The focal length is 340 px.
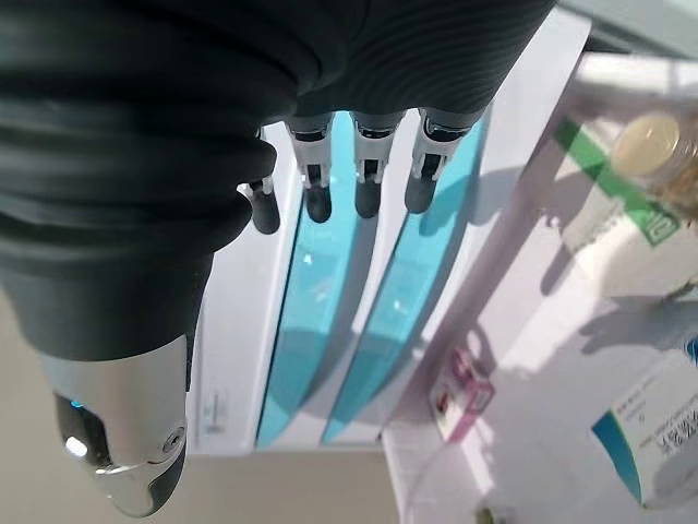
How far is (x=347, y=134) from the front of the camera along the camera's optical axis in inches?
8.00

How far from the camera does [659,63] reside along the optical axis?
0.200 metres

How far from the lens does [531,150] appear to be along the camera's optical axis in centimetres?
21.7

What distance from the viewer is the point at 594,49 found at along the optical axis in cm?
19.2

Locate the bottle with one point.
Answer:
(653, 143)

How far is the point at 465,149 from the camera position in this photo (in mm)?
211

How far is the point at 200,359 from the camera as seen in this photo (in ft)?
1.114

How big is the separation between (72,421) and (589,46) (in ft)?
0.901

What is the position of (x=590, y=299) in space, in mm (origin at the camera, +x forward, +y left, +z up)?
(287, -212, -28)

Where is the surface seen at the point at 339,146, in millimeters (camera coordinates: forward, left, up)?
(207, 2, 75)

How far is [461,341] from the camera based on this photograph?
16.39 inches

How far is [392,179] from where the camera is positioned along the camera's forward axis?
0.717 ft
